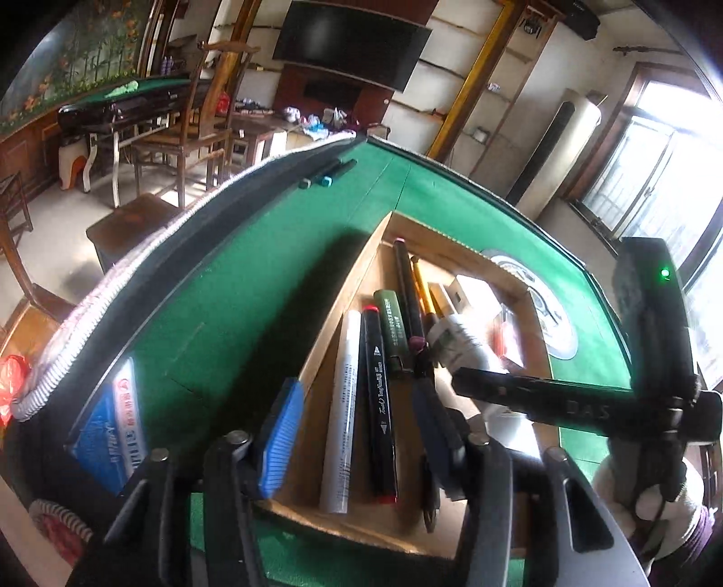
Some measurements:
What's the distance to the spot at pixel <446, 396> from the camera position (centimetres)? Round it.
It's roughly 20 cm from the lens.
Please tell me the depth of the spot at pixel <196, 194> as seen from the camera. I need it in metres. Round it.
1.39 m from the camera.
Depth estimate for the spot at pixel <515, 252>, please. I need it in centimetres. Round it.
Looks like 49 cm.
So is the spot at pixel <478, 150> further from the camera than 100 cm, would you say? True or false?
True.
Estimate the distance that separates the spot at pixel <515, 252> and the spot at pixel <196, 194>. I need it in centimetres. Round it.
My estimate is 170 cm.
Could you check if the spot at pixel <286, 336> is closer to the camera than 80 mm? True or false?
False.
